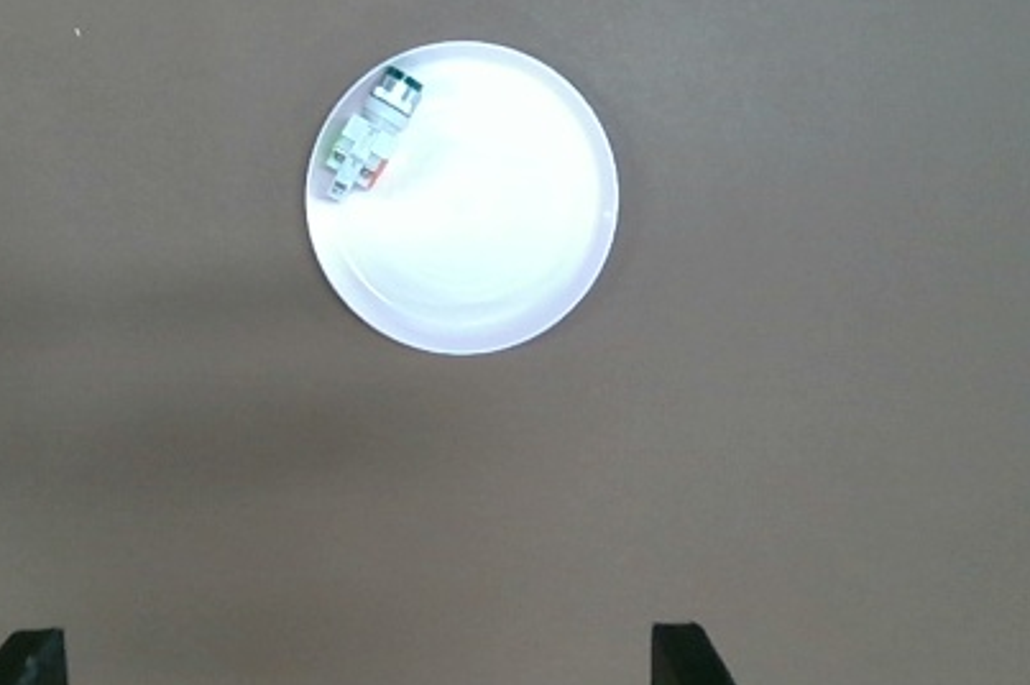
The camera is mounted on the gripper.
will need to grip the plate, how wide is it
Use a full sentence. The real-world width of the plate is close to 7.3 inches.
